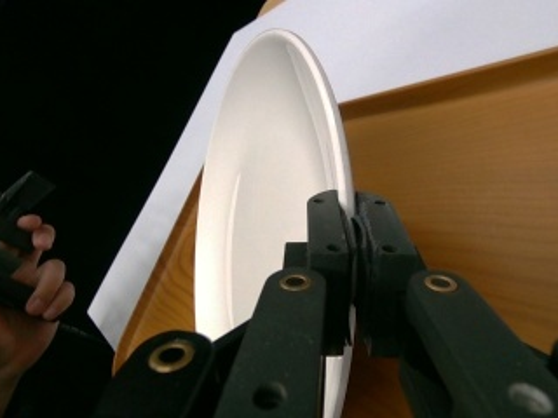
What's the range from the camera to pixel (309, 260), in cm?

7.9 centimetres

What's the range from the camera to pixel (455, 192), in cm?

17.3 centimetres

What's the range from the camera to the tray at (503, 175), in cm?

15.8 centimetres

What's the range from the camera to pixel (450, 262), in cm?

16.0 centimetres

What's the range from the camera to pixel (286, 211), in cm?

19.7 centimetres

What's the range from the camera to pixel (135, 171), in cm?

120.7 centimetres

